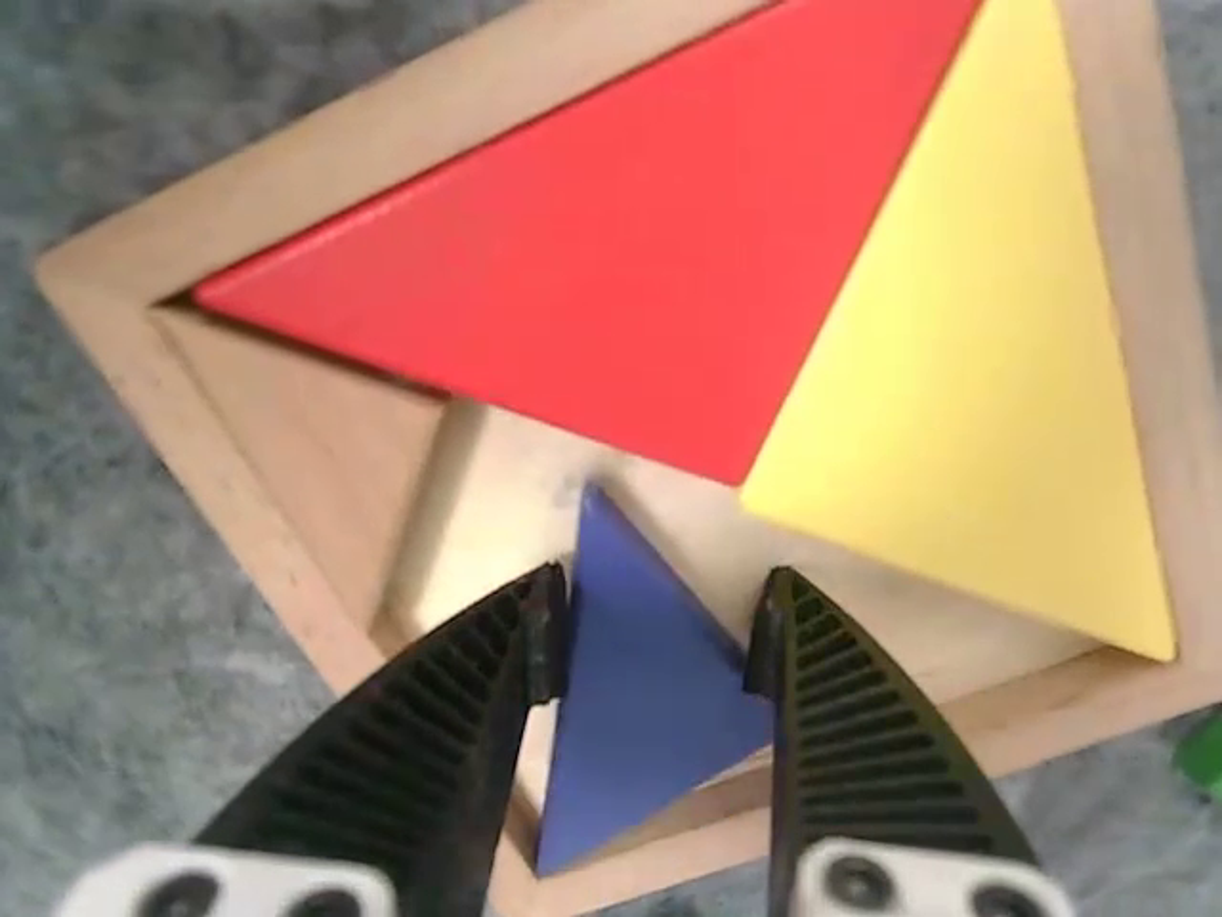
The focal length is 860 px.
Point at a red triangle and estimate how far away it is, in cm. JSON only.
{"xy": [621, 272], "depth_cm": 10.7}
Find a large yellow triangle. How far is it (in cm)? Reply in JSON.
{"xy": [951, 438], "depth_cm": 11.9}
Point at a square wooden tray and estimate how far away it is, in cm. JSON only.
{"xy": [346, 482], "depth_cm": 11.5}
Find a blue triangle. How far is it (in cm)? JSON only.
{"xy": [659, 717], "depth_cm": 13.3}
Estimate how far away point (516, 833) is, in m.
0.14
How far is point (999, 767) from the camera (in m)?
0.14
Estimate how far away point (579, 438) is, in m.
0.12
